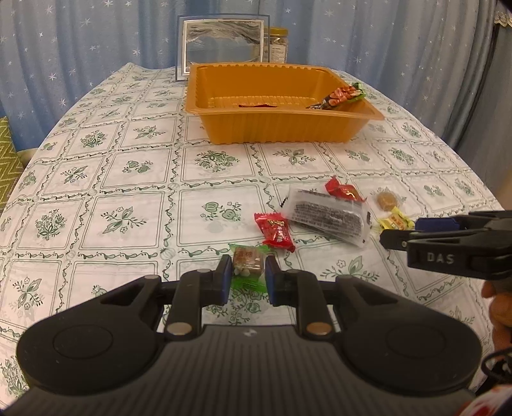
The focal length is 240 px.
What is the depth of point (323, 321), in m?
0.063
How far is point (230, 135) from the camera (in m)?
0.299
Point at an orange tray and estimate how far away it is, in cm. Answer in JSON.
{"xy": [217, 87], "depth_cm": 40.5}
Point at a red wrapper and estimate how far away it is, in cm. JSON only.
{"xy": [272, 226], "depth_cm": 20.2}
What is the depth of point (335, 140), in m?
0.334
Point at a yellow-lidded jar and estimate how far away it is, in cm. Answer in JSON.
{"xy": [278, 35], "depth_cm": 50.0}
